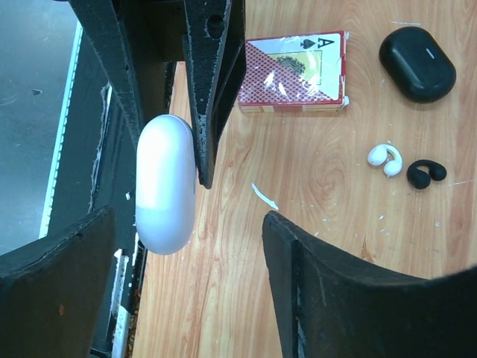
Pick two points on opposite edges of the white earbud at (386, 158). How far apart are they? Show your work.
True size ≈ 2.8 cm
Opposite edges: (373, 149), (401, 169)
Size in the image = √((401 − 373)² + (169 − 149)²) = 34 px
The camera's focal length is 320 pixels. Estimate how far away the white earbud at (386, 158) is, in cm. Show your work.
Distance from the camera = focal length × true size ÷ size in the image = 320 × 2.8 ÷ 34 = 26.4 cm
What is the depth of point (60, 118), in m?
0.378
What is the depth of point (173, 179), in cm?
14.2
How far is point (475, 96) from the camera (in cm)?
25.5
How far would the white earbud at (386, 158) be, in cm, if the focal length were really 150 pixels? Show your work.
Distance from the camera = focal length × true size ÷ size in the image = 150 × 2.8 ÷ 34 = 12.4 cm
